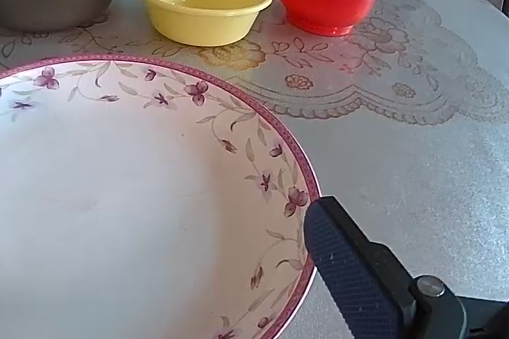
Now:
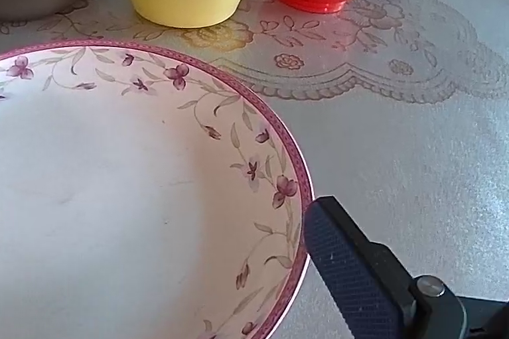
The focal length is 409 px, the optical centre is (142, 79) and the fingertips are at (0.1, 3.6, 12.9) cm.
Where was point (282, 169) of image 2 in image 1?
[293, 181]
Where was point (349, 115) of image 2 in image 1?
[354, 134]
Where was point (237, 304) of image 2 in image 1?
[252, 302]
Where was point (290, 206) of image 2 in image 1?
[301, 215]
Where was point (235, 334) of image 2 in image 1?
[252, 328]
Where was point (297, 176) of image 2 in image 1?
[308, 188]
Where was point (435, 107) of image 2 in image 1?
[435, 129]
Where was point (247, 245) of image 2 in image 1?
[260, 250]
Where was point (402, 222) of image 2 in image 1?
[400, 233]
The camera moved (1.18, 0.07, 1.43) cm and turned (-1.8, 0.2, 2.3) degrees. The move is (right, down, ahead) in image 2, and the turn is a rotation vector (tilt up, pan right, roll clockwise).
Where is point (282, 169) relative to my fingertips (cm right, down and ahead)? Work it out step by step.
Match in image 1: (293, 181)
Lens distortion: too large to triangulate
Depth ~ 16.8 cm
Right of the camera ~ 6.1 cm
Down from the camera ~ 3.9 cm
From the fingertips = (right, down, depth) - fingertips = (6.1, 3.9, 16.8) - (0.1, 3.6, 12.9) = (6.0, 0.3, 3.9) cm
If I closed now, would that point be between the fingertips? no
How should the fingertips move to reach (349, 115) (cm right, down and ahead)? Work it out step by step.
Match in image 1: (354, 134)
Lens distortion: too large to triangulate
Depth ~ 22.7 cm
Right of the camera ~ 12.7 cm
Down from the camera ~ 2.2 cm
From the fingertips = (right, down, depth) - fingertips = (12.7, 2.2, 22.7) - (0.1, 3.6, 12.9) = (12.6, -1.4, 9.8) cm
If I closed now, would that point be between the fingertips? no
